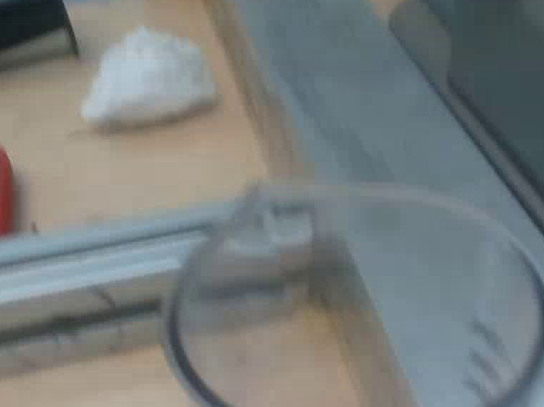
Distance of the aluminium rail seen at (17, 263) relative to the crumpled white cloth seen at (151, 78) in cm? approx. 12.4 cm
